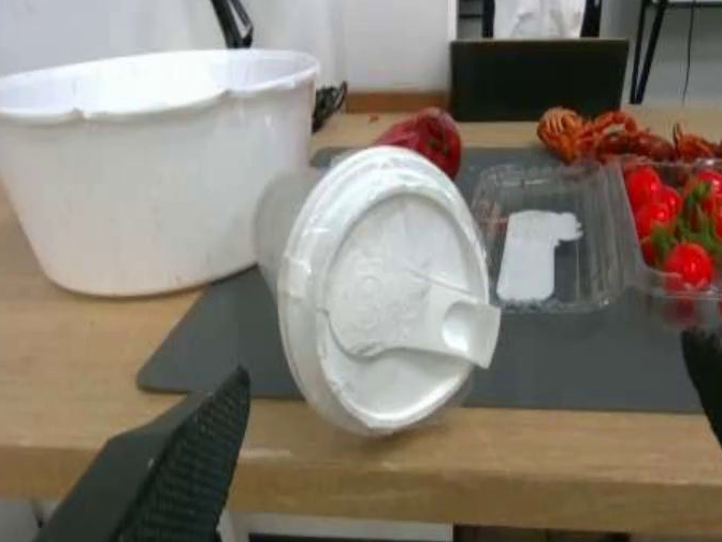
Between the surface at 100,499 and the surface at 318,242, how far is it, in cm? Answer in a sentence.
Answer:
The actual distance between the surface at 318,242 and the surface at 100,499 is close to 11.7 centimetres.
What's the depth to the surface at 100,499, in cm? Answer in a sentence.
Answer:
The scene depth at the surface at 100,499 is 8.3 centimetres.
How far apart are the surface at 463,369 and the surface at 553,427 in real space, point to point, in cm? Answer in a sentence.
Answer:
The Euclidean distance from the surface at 463,369 to the surface at 553,427 measures 4.5 centimetres.
